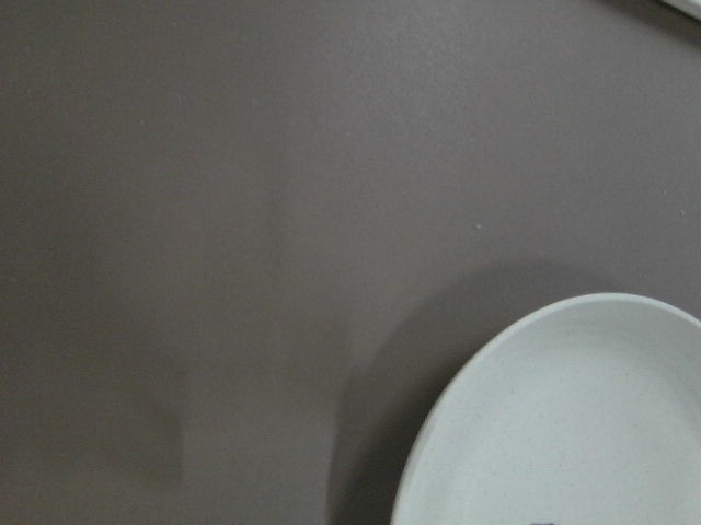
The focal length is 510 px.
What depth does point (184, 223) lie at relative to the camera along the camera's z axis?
18.2cm

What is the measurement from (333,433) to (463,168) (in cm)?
12.1

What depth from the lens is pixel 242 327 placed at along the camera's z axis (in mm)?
184

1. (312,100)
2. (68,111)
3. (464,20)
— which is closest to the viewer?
(68,111)

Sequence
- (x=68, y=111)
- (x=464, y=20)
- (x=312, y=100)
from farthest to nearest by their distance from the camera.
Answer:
(x=464, y=20) > (x=312, y=100) > (x=68, y=111)

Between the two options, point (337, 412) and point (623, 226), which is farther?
point (623, 226)

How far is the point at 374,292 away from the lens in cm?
20.1

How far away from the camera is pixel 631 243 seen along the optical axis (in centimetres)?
24.4

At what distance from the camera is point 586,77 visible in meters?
0.244

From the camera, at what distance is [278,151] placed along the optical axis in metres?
0.195

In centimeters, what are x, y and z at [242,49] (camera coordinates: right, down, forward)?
(-4.2, -8.3, 19.5)

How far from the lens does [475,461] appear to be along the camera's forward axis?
0.203 m

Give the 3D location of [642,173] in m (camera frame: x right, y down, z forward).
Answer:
(0.143, -0.045, 0.250)

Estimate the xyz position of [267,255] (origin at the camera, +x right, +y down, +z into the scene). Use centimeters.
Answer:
(-3.1, -0.4, 19.0)

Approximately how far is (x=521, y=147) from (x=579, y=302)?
7.4 cm

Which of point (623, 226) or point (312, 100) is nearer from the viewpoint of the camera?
point (312, 100)

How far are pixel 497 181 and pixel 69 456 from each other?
0.194 metres

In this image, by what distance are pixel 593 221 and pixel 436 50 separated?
0.106 m

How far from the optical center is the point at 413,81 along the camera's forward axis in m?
0.215

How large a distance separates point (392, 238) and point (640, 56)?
16.9 cm

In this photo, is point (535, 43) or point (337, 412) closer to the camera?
point (337, 412)

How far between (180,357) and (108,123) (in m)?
0.086

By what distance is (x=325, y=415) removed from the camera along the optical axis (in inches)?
7.51
